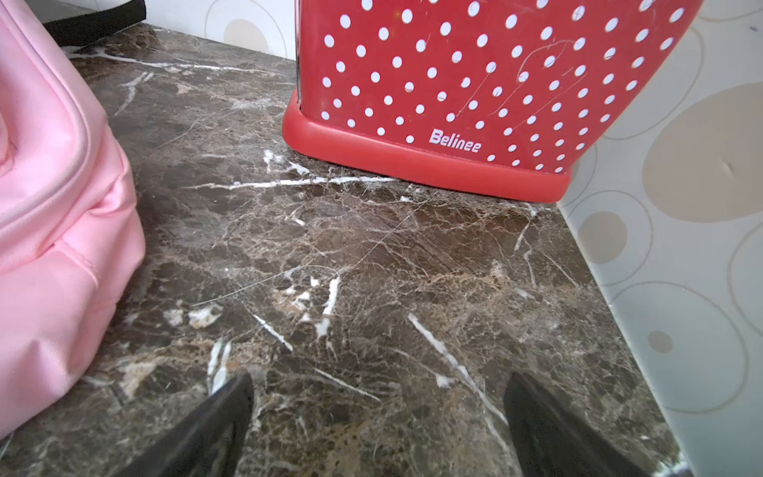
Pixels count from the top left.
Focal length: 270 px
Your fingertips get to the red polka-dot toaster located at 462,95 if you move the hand six centimetres to the right, nine centimetres up and sixteen centimetres forward.
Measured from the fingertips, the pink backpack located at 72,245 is fifteen centimetres away.
